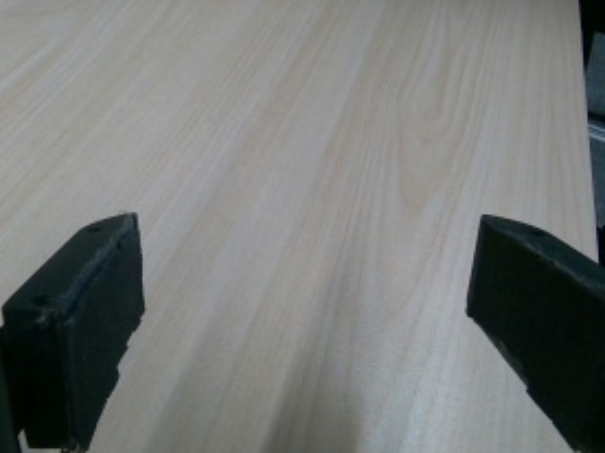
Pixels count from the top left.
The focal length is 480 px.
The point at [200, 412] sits 0.123 m from the camera.
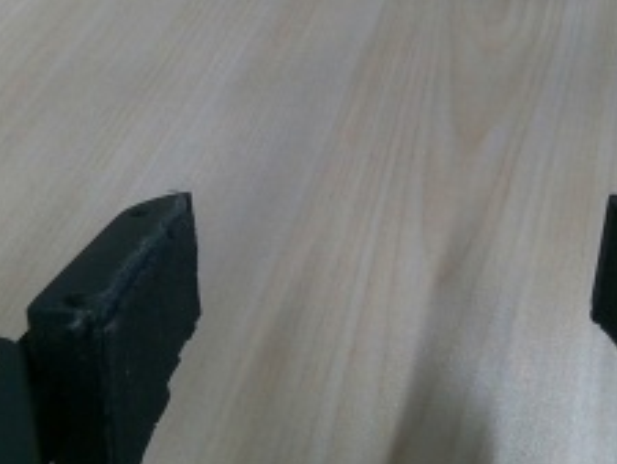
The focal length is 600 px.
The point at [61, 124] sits 0.161 m from the camera.
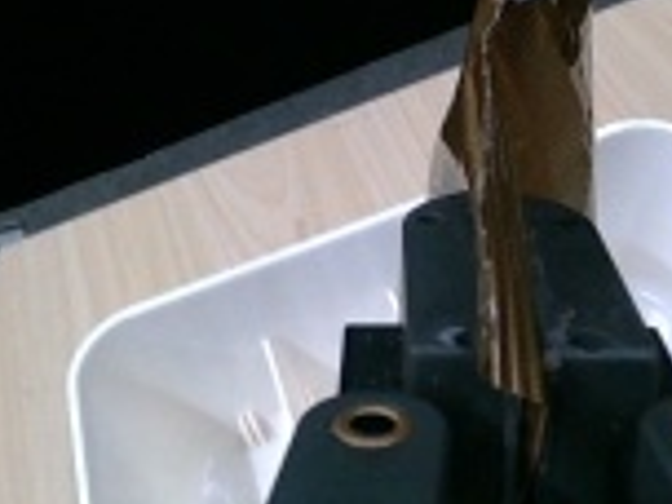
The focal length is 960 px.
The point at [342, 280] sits 0.359 m from the camera.
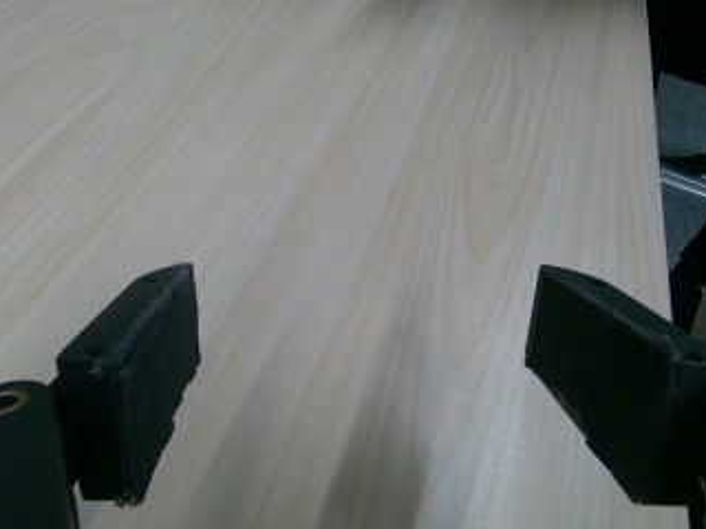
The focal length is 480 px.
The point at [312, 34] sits 0.231 m from the camera.
